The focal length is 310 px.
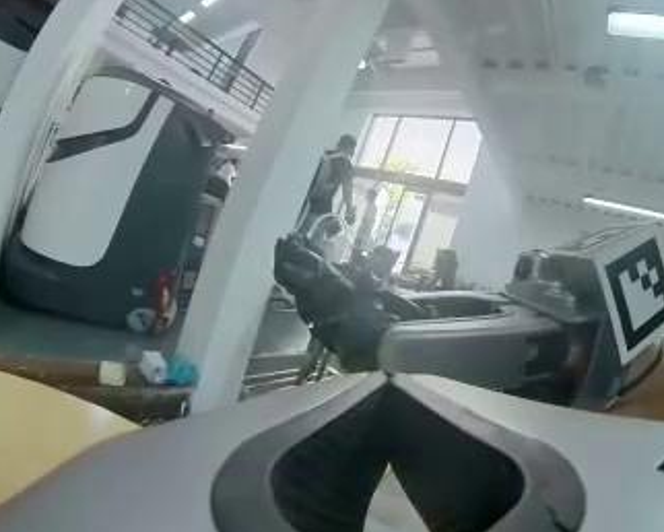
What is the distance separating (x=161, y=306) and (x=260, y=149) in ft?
2.785

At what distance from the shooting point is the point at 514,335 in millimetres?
146

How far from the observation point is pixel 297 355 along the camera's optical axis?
1.807m

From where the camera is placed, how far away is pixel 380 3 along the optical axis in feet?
3.973

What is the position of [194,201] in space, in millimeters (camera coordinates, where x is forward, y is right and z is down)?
(1414, -645, -287)

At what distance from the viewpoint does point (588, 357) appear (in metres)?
0.138

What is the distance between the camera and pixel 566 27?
4.357ft

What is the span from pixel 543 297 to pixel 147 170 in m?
1.467

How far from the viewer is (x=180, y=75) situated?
495.1cm

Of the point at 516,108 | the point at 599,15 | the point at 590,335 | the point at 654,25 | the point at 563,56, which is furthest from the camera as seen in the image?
the point at 516,108

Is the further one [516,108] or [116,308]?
[516,108]

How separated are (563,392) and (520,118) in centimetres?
348.5

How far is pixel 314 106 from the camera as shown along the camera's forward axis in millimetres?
1193

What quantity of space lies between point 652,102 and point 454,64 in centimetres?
174.1

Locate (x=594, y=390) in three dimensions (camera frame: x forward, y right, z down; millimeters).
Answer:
(138, 146, 79)

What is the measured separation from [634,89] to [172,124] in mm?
3147

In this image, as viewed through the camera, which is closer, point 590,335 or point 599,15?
point 590,335

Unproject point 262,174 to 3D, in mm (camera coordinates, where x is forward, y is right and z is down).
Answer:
(1160, -270, -343)

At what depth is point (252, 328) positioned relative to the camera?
133.0cm

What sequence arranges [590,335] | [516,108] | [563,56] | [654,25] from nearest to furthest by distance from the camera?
[590,335]
[654,25]
[563,56]
[516,108]

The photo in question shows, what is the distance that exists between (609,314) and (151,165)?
1.507 m

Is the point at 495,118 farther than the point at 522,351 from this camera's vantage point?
Yes

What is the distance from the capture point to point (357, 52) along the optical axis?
4.062ft
